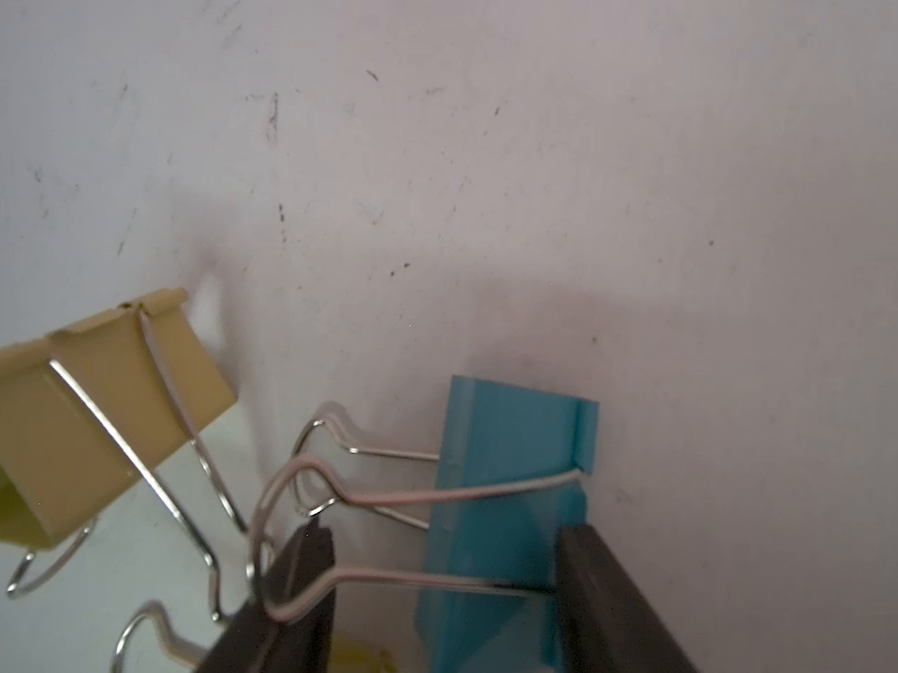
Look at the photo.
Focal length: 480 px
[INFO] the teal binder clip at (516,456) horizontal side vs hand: right
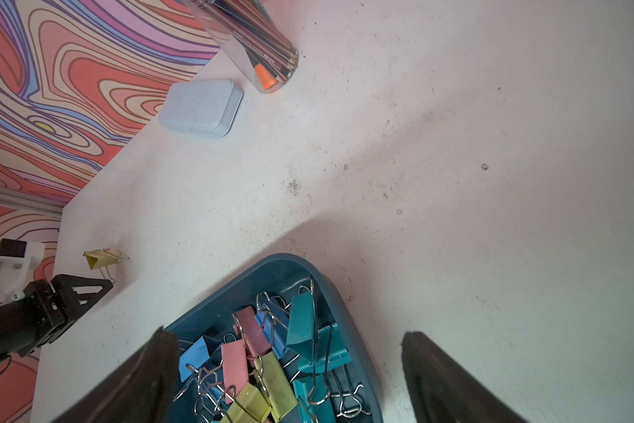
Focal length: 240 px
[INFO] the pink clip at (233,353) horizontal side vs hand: left
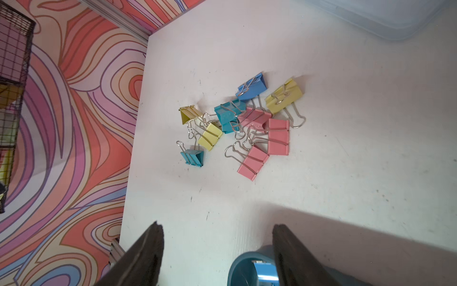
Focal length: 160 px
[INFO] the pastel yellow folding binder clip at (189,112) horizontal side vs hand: left
